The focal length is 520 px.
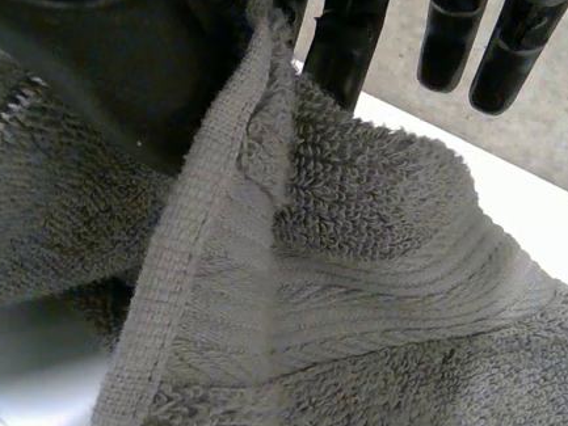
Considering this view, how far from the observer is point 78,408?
0.252 metres

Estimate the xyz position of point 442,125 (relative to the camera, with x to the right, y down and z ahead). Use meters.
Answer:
(0.182, -0.100, 0.591)

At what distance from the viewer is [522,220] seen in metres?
0.480

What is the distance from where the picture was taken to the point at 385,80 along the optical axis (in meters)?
0.613

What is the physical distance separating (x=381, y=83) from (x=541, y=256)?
278 mm

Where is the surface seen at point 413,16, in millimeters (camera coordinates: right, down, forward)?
(145, -219, 576)

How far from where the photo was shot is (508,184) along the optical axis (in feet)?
1.722

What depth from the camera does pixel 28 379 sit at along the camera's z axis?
253 mm

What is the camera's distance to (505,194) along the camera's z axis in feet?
1.664

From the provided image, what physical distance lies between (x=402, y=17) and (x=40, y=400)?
1.710 feet

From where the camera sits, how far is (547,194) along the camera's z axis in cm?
52.7

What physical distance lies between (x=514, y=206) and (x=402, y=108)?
0.185m

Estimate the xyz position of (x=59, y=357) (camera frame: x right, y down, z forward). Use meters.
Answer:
(-0.115, 0.074, 0.263)

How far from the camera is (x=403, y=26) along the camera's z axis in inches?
23.03

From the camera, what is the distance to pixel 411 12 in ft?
1.889
